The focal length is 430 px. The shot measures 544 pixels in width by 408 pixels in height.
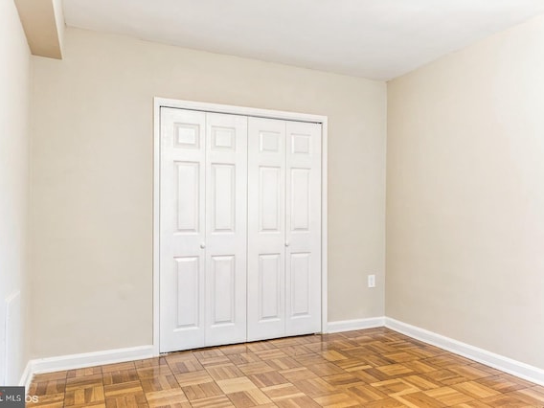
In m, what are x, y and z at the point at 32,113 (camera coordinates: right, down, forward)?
(-1.69, -0.64, 3.01)

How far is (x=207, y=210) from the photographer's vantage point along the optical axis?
3586mm

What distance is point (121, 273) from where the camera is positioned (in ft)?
10.7

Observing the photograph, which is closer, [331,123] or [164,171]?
[164,171]

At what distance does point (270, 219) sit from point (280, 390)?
153cm

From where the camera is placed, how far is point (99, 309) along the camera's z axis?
3.20 m

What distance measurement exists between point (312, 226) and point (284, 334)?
1.02 m

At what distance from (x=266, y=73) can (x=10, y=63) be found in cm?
214

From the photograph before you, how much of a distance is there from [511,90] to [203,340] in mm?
3025

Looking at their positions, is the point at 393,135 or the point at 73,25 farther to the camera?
the point at 393,135

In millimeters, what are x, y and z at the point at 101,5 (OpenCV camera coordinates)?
(-1122, -1304, 2817)

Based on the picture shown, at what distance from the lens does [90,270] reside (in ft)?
10.4

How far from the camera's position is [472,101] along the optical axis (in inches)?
135

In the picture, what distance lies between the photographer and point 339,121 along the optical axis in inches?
164

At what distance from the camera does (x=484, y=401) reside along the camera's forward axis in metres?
2.61

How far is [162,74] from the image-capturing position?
11.3 ft

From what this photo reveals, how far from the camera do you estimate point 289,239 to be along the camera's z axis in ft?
12.9

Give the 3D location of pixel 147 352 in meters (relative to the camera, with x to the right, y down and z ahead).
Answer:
(-0.97, 1.15, 3.32)

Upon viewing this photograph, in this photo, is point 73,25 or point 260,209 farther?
point 260,209

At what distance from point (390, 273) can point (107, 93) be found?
3.04 m

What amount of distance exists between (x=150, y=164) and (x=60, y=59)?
0.97 metres
